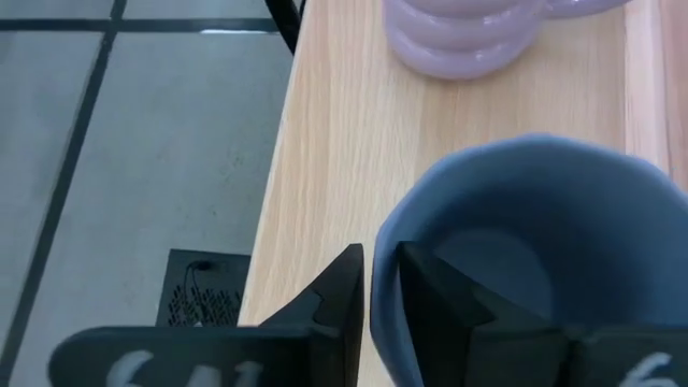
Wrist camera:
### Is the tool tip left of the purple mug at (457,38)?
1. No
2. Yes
2. Yes

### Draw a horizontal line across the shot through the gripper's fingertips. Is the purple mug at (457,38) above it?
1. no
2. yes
2. yes

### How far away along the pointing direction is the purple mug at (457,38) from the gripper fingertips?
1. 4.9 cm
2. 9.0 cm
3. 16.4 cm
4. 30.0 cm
2. 9.0 cm

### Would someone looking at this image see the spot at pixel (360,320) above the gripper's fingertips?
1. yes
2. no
2. no

